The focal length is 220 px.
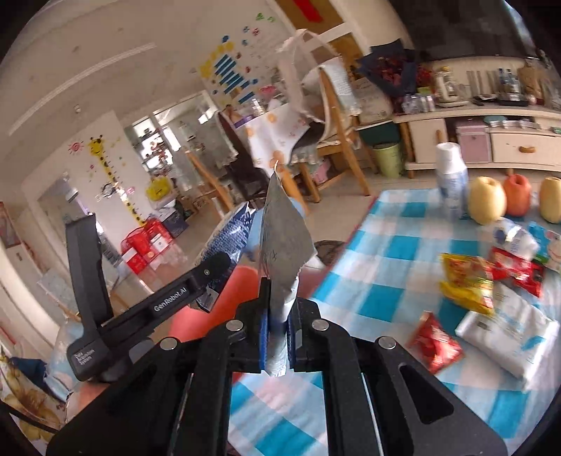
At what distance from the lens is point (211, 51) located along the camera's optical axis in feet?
5.97

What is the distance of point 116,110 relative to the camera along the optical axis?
2.43m

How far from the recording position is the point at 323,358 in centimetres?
6.4

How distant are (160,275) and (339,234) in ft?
6.26

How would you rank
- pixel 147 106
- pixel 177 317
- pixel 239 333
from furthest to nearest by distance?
pixel 147 106 → pixel 177 317 → pixel 239 333

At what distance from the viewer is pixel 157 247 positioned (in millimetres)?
2641

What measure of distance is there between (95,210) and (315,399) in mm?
3480

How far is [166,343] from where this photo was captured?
6.3 cm

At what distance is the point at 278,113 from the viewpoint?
124.2 centimetres

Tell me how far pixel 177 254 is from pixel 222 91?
2.06 meters

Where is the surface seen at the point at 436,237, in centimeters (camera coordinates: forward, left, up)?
(29.6, -27.5, -1.5)

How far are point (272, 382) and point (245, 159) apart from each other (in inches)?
56.50

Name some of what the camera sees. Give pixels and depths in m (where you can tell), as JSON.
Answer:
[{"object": "red bin", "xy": [231, 288]}, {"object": "white pouch", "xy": [508, 333]}, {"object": "flat silver-grey pouch", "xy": [282, 239]}, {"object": "blue-checked tablecloth", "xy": [386, 281], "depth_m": 0.291}, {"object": "white bottle", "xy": [451, 175], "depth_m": 0.256}]

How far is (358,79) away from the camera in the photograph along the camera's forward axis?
1219 millimetres

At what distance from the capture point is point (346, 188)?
161.9cm

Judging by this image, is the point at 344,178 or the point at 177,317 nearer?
the point at 177,317

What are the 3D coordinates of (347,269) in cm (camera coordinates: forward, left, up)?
(35.1, -12.1, -6.9)

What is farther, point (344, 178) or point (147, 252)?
point (147, 252)
